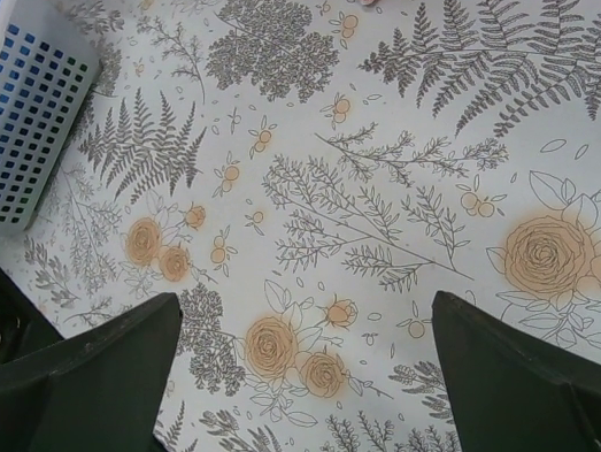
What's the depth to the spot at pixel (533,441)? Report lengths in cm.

8.0cm

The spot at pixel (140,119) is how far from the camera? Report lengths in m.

0.397m

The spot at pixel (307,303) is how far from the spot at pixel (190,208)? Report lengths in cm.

12.6cm

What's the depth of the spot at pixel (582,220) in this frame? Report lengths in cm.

21.9cm

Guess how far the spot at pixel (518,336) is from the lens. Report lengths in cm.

10.1cm

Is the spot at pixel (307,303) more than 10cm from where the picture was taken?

yes

